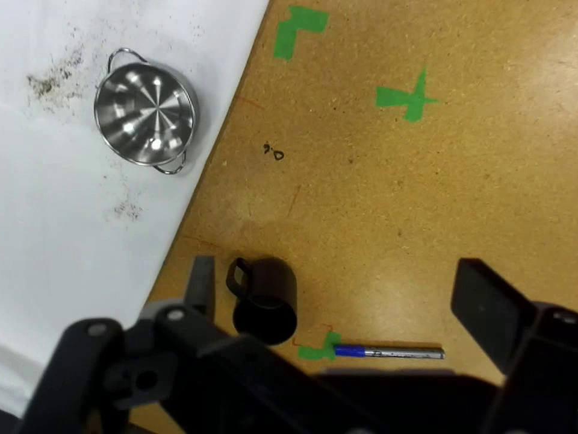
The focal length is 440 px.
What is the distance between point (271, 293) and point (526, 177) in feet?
1.153

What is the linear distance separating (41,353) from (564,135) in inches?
32.58

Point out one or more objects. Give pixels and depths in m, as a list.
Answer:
- bowl [146,114]: 0.509 m
- pen [399,352]: 0.692 m

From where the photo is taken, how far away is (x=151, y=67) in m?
0.481

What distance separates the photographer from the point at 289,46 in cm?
51.6

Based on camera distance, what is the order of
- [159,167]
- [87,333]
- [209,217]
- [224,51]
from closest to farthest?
[87,333], [224,51], [159,167], [209,217]

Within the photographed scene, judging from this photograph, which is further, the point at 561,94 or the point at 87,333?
the point at 561,94

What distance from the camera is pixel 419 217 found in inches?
23.91

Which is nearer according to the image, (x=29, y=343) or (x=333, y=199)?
(x=333, y=199)

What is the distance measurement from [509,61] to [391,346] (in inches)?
16.86

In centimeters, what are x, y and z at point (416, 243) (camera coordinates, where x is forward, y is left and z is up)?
(62.5, -17.5, -3.6)

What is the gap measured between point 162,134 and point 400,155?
0.975 feet

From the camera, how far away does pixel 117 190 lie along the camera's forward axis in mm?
590

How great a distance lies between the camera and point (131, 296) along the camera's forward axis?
664mm

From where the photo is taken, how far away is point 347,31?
0.510 meters

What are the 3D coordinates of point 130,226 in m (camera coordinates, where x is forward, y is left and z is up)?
(0.612, 0.225, -0.013)

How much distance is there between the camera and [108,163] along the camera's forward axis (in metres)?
0.574

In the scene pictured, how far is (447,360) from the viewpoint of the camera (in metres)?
0.709
